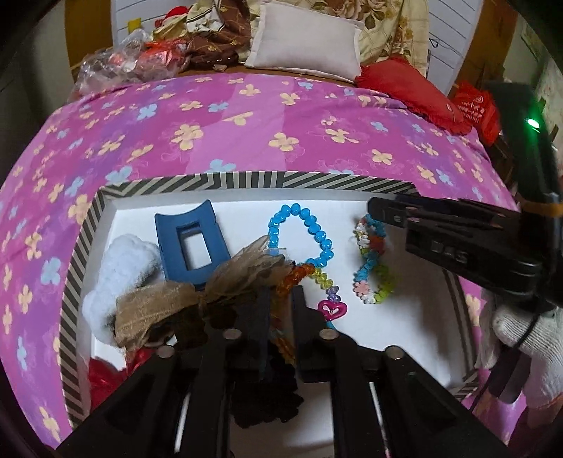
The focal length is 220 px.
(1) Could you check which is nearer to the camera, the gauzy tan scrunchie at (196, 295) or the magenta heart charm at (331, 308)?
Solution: the gauzy tan scrunchie
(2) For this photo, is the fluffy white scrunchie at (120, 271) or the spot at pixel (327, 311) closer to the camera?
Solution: the fluffy white scrunchie at (120, 271)
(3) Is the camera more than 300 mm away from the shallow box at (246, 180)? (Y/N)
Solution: N
